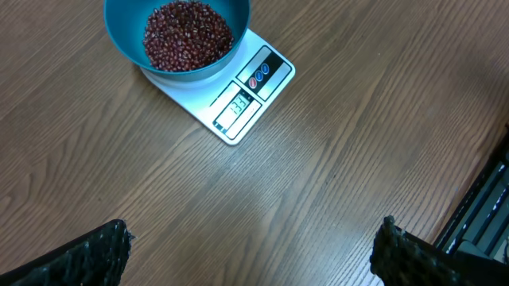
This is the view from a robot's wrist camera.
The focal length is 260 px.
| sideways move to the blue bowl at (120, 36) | Left by 15.7 centimetres. |
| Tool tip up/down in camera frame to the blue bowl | Up. |
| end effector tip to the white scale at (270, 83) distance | 30.6 centimetres. |
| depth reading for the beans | 33.7 centimetres. |
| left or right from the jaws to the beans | Left. |
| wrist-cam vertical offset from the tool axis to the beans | Up by 5.0 centimetres. |
